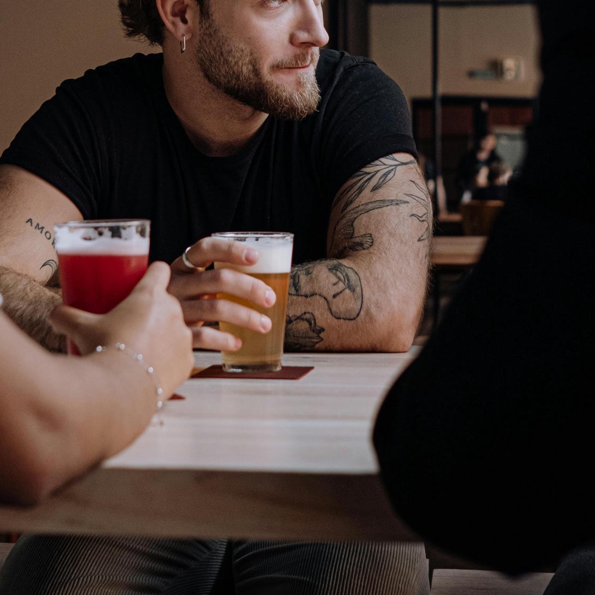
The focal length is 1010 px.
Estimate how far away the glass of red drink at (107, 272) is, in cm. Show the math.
Opposite edges: (55, 247), (149, 247)
Actual size ≈ 8.8 cm
Size in pixels = 149 − 55 = 94 px
Distance from the camera = focal length × actual size / size in pixels = 1010 × 8.8 / 94 = 94.6 cm
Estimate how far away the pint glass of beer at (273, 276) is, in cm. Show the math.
Opposite edges: (252, 232), (255, 373)
Actual size ≈ 14.8 cm
Size in pixels = √((255 − 252)² + (373 − 232)²) = 141 px
Distance from the camera = focal length × actual size / size in pixels = 1010 × 14.8 / 141 = 106.0 cm
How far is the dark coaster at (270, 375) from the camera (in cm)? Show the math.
Opposite edges: (197, 371), (309, 372)
Actual size ≈ 11.4 cm
Size in pixels = √((309 − 197)² + (372 − 371)²) = 112 px
Distance from the camera = focal length × actual size / size in pixels = 1010 × 11.4 / 112 = 102.8 cm
